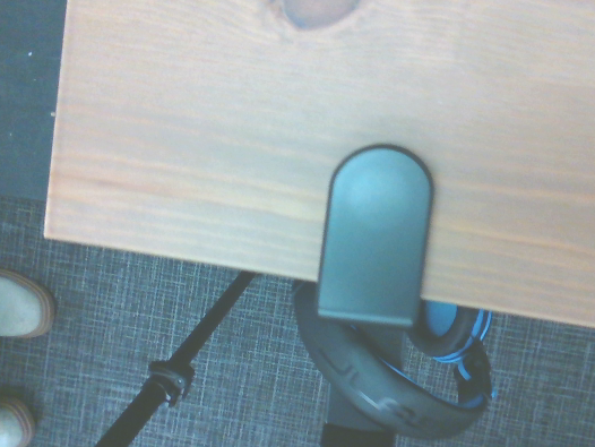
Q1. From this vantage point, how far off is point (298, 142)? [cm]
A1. 25.7

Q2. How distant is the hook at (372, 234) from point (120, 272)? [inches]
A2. 34.5

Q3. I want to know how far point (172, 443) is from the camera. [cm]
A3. 107.0

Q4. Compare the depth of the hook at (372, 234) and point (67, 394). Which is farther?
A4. point (67, 394)

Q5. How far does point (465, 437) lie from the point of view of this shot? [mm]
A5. 1009

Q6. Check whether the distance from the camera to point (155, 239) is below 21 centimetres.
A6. Nope

